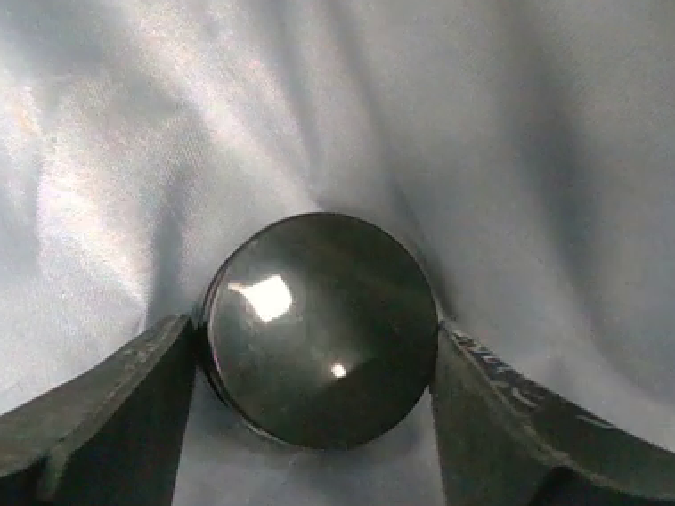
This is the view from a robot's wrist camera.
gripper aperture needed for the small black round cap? 4.4 cm
